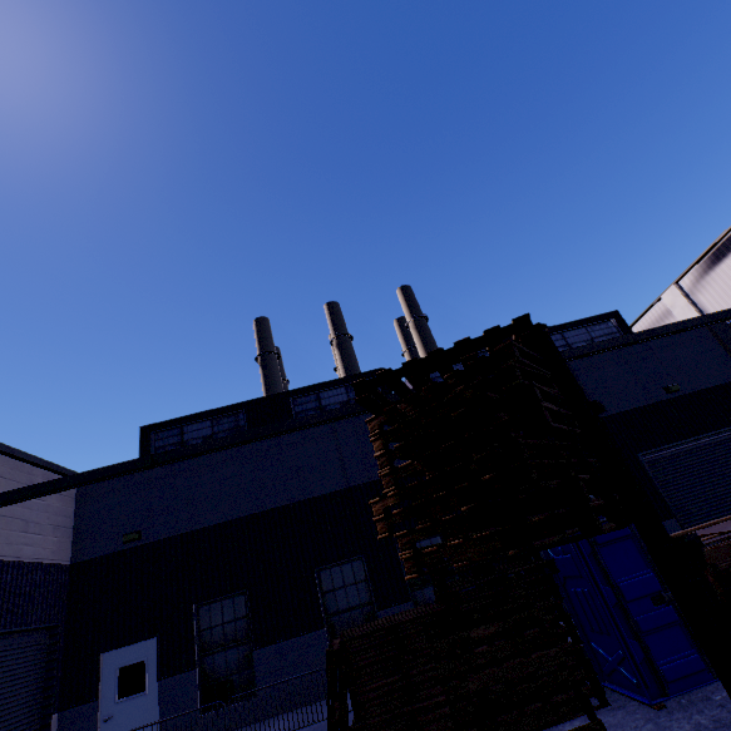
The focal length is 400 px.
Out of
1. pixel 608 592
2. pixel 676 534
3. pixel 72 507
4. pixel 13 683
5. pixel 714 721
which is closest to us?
pixel 714 721

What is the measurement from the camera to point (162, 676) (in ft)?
35.1

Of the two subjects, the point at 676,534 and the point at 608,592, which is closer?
the point at 608,592

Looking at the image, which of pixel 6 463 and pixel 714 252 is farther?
pixel 714 252

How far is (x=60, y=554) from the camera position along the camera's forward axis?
458 inches

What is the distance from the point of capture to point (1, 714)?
29.6 ft

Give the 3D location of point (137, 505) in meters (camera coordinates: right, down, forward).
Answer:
(-7.28, 4.46, 12.72)

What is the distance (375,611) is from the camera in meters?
11.5

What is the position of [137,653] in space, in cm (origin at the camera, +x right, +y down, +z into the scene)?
(-624, 786, 1099)

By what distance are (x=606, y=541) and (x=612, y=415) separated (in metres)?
8.45

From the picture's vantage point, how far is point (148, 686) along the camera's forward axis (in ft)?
35.0

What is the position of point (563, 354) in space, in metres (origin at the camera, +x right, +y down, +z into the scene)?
(4.01, -0.23, 8.24)

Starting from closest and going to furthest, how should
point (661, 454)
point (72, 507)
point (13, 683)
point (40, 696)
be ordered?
point (13, 683), point (40, 696), point (72, 507), point (661, 454)

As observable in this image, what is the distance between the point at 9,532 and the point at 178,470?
4295 millimetres

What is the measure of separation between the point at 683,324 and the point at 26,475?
661 inches

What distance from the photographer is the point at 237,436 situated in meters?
7.42

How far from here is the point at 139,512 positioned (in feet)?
41.4

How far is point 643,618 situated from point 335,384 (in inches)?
523

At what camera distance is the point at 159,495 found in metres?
12.9

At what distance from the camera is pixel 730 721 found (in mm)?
5190

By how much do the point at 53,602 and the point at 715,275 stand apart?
81.9 feet

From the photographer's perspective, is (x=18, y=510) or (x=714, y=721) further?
(x=18, y=510)

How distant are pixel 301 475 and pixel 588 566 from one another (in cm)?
859
